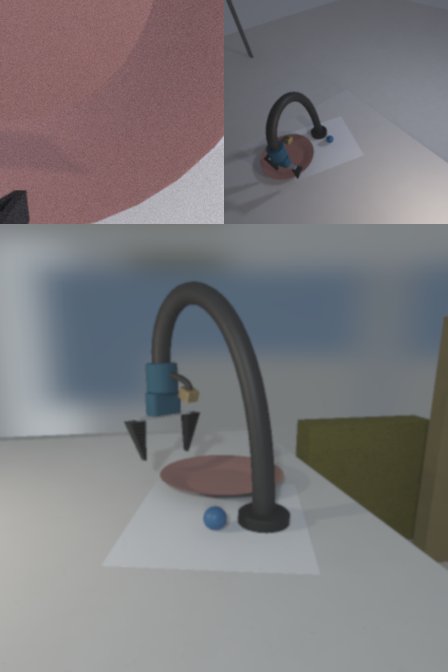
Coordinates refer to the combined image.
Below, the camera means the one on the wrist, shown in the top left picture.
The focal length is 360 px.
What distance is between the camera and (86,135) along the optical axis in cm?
18.4

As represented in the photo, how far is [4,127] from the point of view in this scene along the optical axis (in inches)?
7.47

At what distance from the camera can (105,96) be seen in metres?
0.18

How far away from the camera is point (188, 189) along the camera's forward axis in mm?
197

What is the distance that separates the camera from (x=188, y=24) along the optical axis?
0.546ft

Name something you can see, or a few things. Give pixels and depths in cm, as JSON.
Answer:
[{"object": "plate", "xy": [58, 69], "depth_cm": 18.1}]

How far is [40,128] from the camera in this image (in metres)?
0.19

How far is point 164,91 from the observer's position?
173 millimetres

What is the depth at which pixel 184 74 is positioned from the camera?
16.9cm
